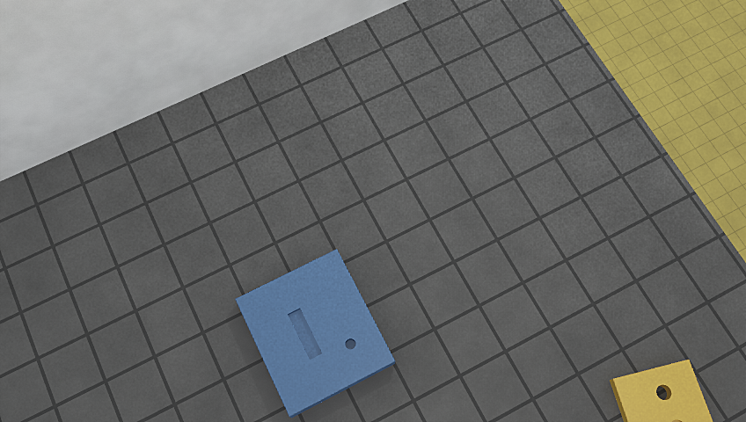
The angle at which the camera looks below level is 71 deg.
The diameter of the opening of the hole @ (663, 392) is 1.4 centimetres.
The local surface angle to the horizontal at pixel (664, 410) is 0 deg.
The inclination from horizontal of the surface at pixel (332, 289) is 0 deg.
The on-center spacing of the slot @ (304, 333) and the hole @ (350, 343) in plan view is 4.3 centimetres.
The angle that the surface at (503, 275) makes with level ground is 0 deg.
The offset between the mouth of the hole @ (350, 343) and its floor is 0.8 centimetres.
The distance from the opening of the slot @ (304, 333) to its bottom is 0.5 centimetres.
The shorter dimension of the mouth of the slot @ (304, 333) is 1.3 centimetres.
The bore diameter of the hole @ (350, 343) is 1.0 centimetres.
